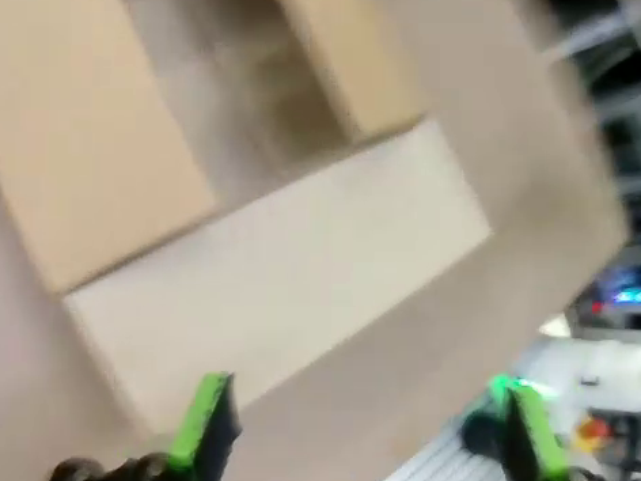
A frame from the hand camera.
How far do you reckon the spot at pixel (337, 165) is from the spot at pixel (209, 23), in m? Tell me briefly.

Roughly 0.219 m in a straight line.

Estimate how far from the lens the spot at pixel (114, 266) is. (in m) Tell me briefly.

Roughly 0.302 m from the viewpoint.

I'd like the distance from the camera to the spot at pixel (395, 317). (in m) Tell me briefly.

0.530 m or so.

What is the distance between the camera and the spot at pixel (325, 254), in m? Tell me briefly.

Roughly 0.371 m.

Work out whether the spot at pixel (186, 359) or the spot at pixel (209, 23) is the more distant one. Tell me briefly.

The spot at pixel (209, 23) sits farther back.

Which has the larger depth value, the spot at pixel (337, 165) or the spot at pixel (558, 349)? Tell me briefly.

The spot at pixel (558, 349), it's more distant.

What is the distance between the spot at pixel (558, 349) and the spot at pixel (114, 266), measured point to point, in m? Tell me briefly.

About 0.699 m.

How far is the spot at pixel (325, 254) from the spot at pixel (395, 317), in m? Tell me briefly.

My estimate is 0.192 m.

